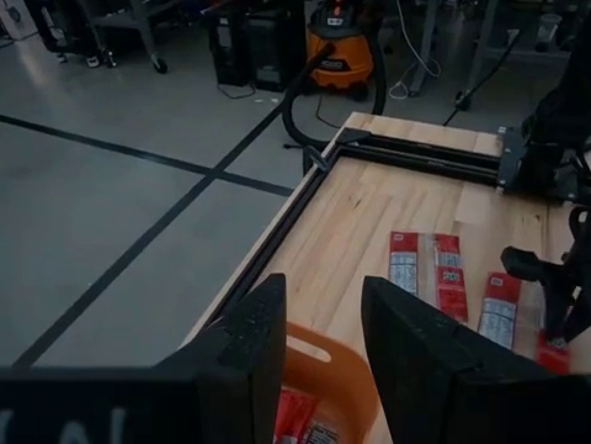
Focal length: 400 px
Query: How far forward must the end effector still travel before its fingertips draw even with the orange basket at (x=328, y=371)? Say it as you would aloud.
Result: Twenty-four centimetres
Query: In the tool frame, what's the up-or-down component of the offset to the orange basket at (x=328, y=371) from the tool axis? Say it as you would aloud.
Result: Down by twenty-three centimetres
